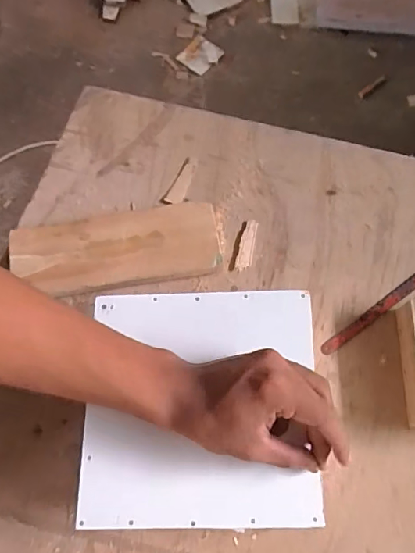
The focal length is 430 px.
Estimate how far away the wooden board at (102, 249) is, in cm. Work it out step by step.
Edges: (8, 268), (220, 236)
True size ≈ 23.9 cm
Size in the image = √((220 - 8)² + (268 - 236)²) = 214 px
Distance from the camera = focal length × true size / size in the image = 430 × 23.9 / 214 = 48.0 cm
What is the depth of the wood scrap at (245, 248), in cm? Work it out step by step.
Edges: (252, 220), (241, 271)
True size ≈ 6.0 cm
Size in the image = √((252 - 241)² + (271 - 220)²) = 52 px
Distance from the camera = focal length × true size / size in the image = 430 × 6.0 / 52 = 49.6 cm
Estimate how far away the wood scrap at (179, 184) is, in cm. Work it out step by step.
Edges: (194, 159), (167, 204)
True size ≈ 6.2 cm
Size in the image = √((194 - 167)² + (204 - 159)²) = 52 px
Distance from the camera = focal length × true size / size in the image = 430 × 6.2 / 52 = 51.3 cm
